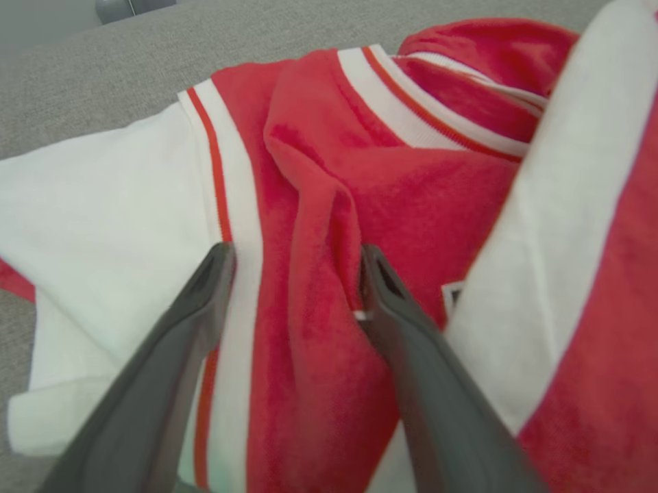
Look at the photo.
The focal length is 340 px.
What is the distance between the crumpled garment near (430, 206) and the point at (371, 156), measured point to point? approximately 2.6 cm
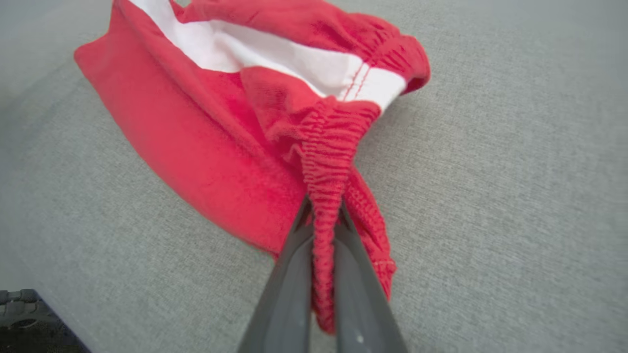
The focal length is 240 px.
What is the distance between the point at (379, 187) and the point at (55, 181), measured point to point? approximately 23.0 cm
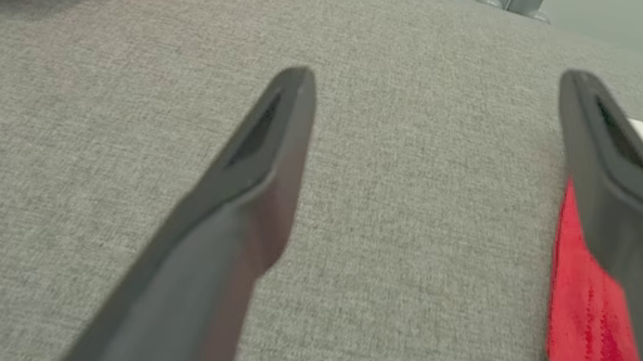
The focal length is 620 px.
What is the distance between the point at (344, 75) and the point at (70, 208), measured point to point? approximately 13.7 cm
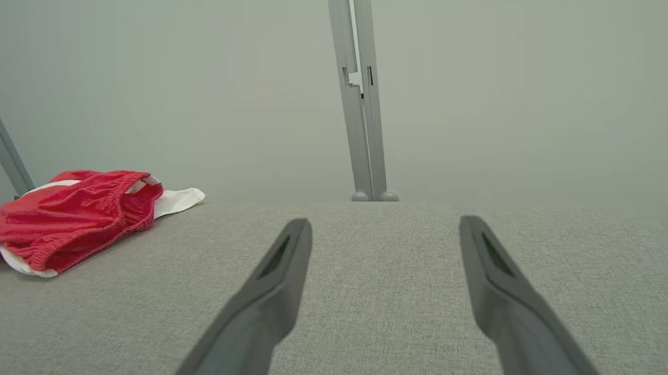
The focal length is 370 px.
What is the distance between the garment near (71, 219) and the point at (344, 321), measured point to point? approximately 37.2 cm
